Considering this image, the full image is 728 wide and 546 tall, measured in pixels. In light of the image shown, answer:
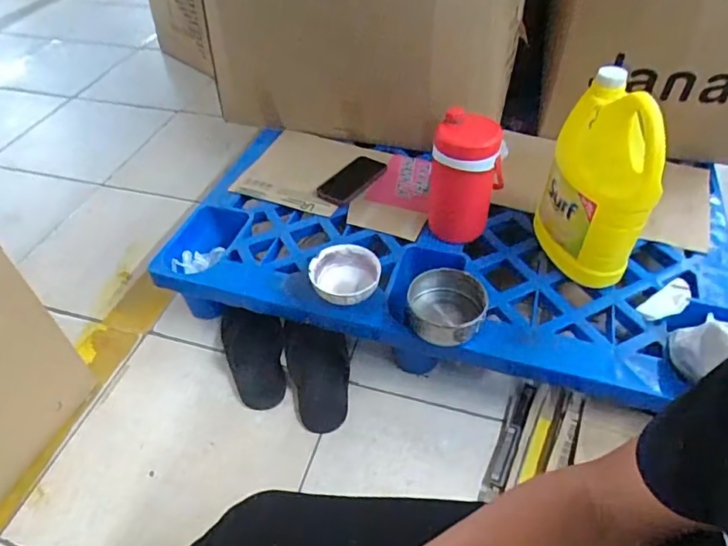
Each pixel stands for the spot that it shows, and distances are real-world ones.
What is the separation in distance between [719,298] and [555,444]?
366 mm

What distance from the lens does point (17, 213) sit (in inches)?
53.40

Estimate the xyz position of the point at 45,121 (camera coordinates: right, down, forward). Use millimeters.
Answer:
(-993, -471, 1629)

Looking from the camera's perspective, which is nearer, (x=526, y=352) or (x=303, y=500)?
(x=303, y=500)

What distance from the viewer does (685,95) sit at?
103.4cm

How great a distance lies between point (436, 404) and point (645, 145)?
51.3cm

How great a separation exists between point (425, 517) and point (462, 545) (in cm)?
14.3

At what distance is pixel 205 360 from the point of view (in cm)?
100.0

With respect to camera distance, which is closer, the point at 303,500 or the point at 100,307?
the point at 303,500

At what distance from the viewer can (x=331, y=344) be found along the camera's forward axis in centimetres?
99.8

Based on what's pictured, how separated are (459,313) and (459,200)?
0.27m

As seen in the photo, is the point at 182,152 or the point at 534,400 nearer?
the point at 534,400

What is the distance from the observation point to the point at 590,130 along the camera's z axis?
0.79 metres

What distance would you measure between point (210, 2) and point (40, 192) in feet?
2.18

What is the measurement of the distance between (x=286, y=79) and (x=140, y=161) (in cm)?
53.0

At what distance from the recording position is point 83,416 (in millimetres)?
906

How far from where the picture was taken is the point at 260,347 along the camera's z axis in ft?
3.32

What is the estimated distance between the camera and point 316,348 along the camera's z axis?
100.0cm

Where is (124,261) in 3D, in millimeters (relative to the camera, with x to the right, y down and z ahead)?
(-557, -28, 1224)

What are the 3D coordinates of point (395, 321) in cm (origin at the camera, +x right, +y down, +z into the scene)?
(5.0, 7.7, 85.5)

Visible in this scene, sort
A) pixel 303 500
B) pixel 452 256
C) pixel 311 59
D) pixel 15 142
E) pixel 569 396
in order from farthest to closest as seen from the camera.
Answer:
pixel 15 142, pixel 311 59, pixel 452 256, pixel 569 396, pixel 303 500

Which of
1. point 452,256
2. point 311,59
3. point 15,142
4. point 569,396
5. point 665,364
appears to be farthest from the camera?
point 15,142

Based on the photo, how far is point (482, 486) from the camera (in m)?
0.81
